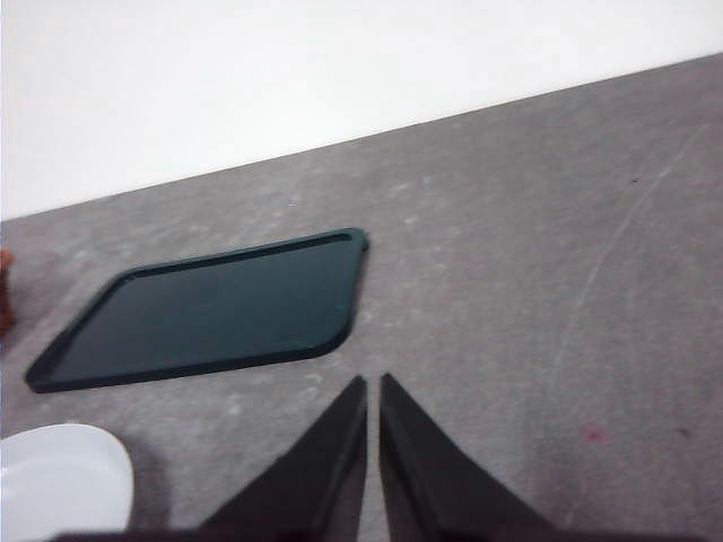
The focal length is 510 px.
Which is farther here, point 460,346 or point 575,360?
point 460,346

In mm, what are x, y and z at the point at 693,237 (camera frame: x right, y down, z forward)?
(211, -21, 334)

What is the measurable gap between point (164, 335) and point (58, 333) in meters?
0.13

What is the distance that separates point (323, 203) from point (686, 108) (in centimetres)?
37.4

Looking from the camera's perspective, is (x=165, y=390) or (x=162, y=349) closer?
(x=165, y=390)

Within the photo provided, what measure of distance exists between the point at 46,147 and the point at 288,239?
505mm

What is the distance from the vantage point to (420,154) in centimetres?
59.2

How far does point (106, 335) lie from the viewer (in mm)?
427

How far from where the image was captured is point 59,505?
0.28 m

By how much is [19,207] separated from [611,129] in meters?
0.86

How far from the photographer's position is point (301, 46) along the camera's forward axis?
25.65 inches

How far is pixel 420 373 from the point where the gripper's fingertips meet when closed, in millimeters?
180

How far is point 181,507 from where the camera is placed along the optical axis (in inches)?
10.34

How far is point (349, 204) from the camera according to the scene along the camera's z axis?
1.730 feet

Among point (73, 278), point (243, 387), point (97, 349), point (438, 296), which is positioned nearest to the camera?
point (243, 387)

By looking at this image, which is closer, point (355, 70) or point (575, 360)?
point (575, 360)

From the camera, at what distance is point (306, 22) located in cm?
63.5

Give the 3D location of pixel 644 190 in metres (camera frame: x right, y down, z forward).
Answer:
(0.213, -0.062, 0.399)

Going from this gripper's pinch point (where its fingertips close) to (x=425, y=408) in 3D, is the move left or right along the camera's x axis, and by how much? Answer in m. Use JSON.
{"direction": "right", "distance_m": 0.029}

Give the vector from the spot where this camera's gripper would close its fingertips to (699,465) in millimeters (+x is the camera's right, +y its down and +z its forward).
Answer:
(135, 52, 87)

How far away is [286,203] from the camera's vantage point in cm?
57.3

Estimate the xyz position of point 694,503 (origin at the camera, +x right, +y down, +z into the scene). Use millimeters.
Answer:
(127, 92, 199)

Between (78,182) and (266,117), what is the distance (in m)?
0.32

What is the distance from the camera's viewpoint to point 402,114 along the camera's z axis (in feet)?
2.24

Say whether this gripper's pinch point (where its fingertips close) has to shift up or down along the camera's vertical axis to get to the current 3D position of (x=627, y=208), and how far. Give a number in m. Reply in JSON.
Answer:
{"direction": "up", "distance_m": 0.076}

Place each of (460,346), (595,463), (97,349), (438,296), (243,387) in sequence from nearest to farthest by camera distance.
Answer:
1. (595,463)
2. (460,346)
3. (243,387)
4. (438,296)
5. (97,349)

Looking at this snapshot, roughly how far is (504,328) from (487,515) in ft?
0.82
